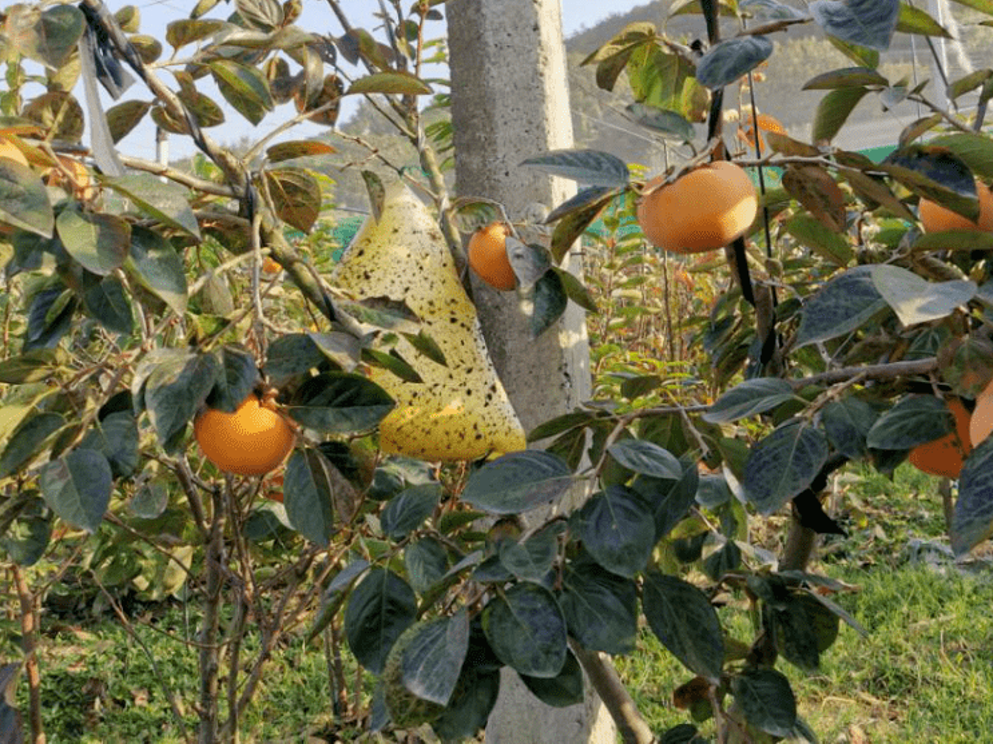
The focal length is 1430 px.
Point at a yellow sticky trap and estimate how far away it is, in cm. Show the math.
Position in the image: (455, 329)
Edge pixels: (388, 187), (469, 458)
Size in the image = sqrt((469 - 388)^2 + (458 - 187)^2) = 283 px
Physical size ≈ 22.2 cm
Depth = focal length * physical size / size in the image = 1430 * 22.2 / 283 = 112.2 cm
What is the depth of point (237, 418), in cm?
92.4
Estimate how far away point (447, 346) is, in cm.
111.5
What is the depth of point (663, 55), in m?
1.071
